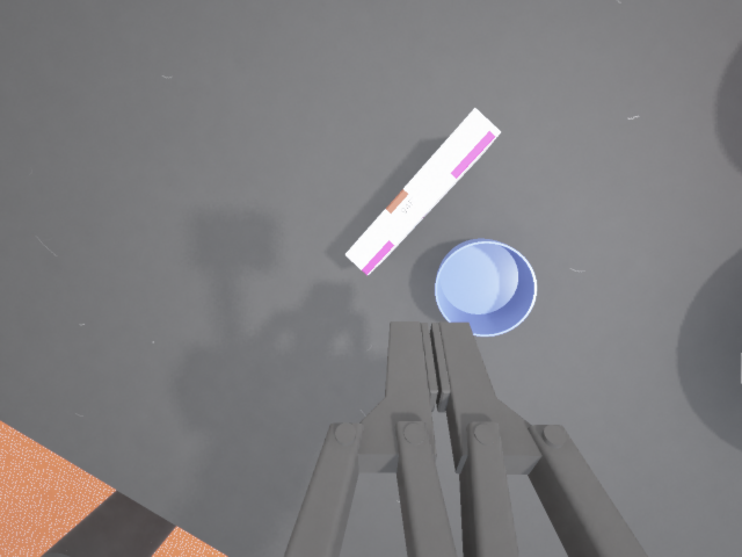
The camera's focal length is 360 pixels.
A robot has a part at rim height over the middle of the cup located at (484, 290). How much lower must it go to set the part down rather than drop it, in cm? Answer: 3.6 cm
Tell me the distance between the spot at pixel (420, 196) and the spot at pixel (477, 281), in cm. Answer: 8.9 cm
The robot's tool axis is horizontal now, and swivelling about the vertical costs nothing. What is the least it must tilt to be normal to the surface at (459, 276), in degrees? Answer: 90 degrees
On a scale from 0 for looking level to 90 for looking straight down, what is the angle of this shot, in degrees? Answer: 74 degrees
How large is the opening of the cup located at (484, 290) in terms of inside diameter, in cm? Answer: 5.4 cm
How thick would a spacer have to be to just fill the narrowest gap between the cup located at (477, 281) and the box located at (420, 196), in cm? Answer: 2.7 cm
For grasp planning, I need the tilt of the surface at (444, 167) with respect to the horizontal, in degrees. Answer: 0 degrees
